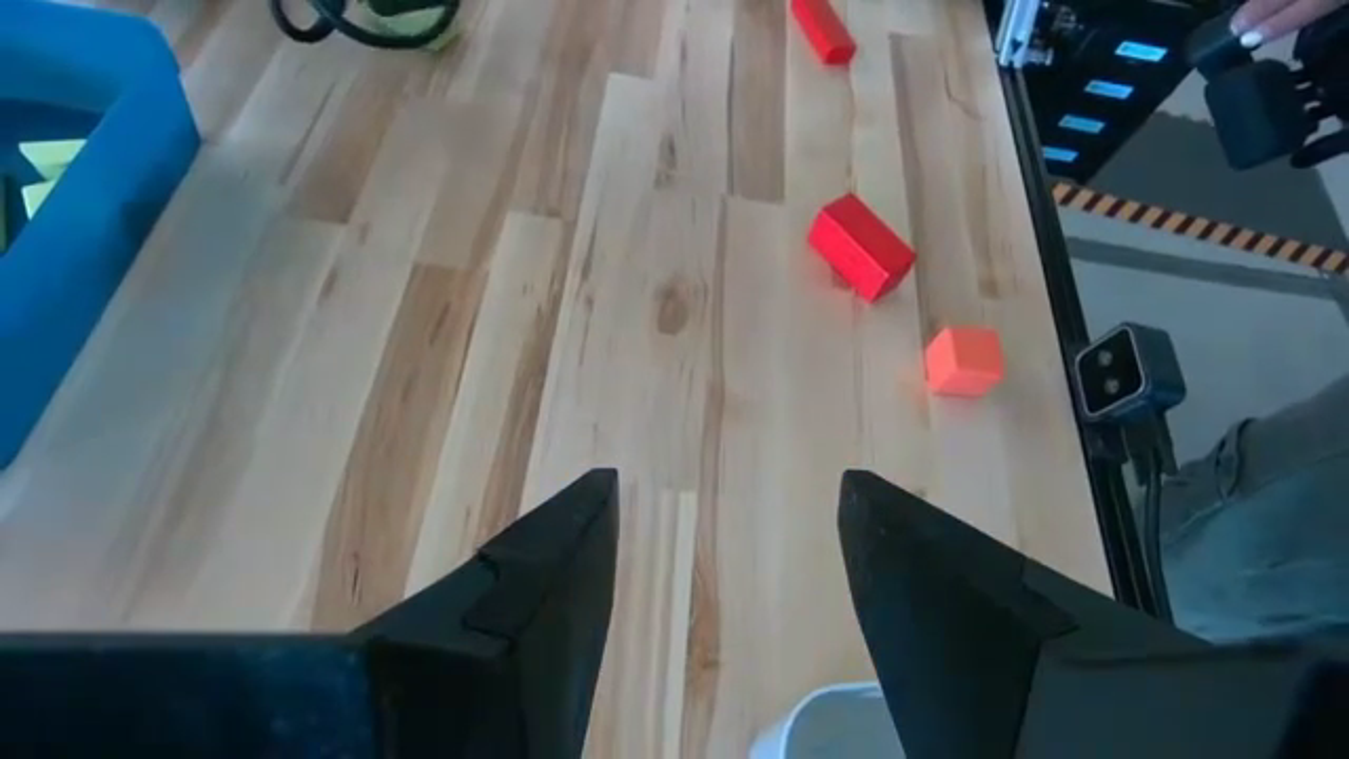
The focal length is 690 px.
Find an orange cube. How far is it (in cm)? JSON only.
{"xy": [962, 359], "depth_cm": 38.4}
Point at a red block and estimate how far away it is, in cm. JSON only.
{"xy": [854, 241], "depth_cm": 41.5}
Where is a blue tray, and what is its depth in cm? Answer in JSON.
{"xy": [87, 60], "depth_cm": 38.3}
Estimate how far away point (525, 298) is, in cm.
39.6
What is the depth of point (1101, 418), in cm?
39.4
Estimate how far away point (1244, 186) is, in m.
1.87
